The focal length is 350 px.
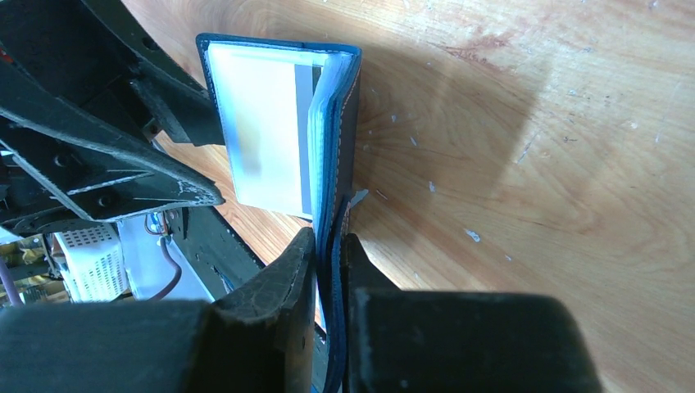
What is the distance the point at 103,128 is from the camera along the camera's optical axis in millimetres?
157

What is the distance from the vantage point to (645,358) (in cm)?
11.0

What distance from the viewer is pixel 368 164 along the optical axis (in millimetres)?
176

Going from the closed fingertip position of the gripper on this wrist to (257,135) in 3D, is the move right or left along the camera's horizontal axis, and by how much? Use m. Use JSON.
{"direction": "left", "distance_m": 0.039}

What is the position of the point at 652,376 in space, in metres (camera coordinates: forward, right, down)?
(0.110, 0.098, 0.057)

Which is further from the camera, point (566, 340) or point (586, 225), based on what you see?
point (586, 225)

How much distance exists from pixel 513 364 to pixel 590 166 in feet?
0.334

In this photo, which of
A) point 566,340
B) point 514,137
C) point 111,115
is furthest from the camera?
point 111,115

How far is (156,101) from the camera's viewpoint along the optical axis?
205 mm

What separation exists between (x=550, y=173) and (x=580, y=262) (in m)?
0.032

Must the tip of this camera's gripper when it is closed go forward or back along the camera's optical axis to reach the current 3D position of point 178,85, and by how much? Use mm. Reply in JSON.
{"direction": "forward", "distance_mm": 43}

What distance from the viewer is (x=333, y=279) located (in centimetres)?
11.7

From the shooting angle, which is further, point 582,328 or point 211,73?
point 211,73

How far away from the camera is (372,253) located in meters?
0.191

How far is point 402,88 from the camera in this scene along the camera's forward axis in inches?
5.88

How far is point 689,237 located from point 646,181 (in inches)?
0.71

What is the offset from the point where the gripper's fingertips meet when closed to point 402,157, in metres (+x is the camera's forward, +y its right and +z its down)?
(0.010, 0.033, -0.035)

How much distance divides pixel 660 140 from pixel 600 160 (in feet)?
0.048

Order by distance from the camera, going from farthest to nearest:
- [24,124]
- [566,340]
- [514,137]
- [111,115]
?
[111,115] → [24,124] → [514,137] → [566,340]

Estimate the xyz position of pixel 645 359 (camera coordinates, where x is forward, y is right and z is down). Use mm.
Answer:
(111, 96, 52)

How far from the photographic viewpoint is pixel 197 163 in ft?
1.127

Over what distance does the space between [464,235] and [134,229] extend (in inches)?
26.71

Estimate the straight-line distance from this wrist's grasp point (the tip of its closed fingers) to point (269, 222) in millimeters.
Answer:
129

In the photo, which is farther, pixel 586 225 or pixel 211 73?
pixel 211 73

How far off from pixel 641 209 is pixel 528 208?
0.103 feet

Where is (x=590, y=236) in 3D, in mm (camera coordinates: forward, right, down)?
(113, 80, 13)

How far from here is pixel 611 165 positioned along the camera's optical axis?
103 millimetres
